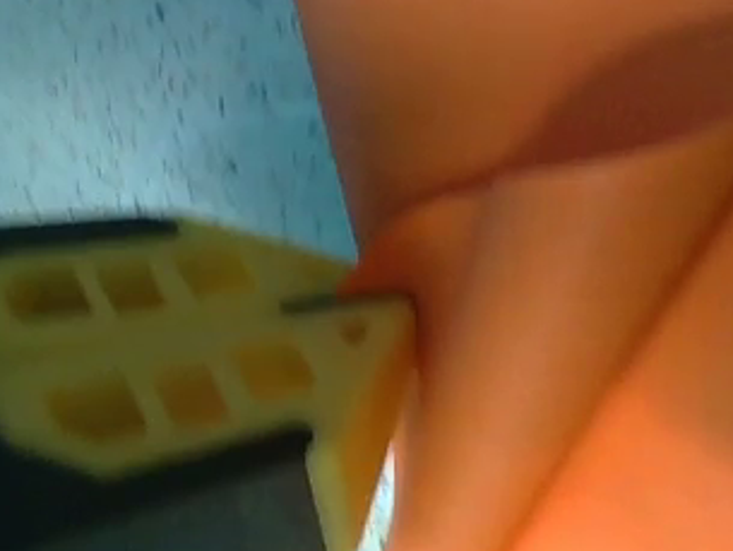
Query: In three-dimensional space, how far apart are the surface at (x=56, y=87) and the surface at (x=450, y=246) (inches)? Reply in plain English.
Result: The straight-line distance between the surface at (x=56, y=87) and the surface at (x=450, y=246) is 7 inches.
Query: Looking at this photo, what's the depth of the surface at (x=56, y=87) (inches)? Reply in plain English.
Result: The range from the camera to the surface at (x=56, y=87) is 11 inches.
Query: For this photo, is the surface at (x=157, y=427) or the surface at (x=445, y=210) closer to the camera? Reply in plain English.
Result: For the surface at (x=157, y=427) versus the surface at (x=445, y=210), closer to the camera is the surface at (x=157, y=427).
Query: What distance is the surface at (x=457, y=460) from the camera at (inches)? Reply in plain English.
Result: The surface at (x=457, y=460) lies at roughly 5 inches from the camera.
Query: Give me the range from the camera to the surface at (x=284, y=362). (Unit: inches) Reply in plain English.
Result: The camera depth at the surface at (x=284, y=362) is 5 inches.
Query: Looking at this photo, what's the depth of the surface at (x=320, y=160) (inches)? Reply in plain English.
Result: In this image, the depth of the surface at (x=320, y=160) is roughly 7 inches.
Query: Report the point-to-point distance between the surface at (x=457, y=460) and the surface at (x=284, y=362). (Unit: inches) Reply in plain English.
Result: The distance of the surface at (x=457, y=460) from the surface at (x=284, y=362) is about 1 inch.
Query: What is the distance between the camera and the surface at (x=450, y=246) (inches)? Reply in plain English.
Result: The surface at (x=450, y=246) appears at a camera distance of 5 inches.
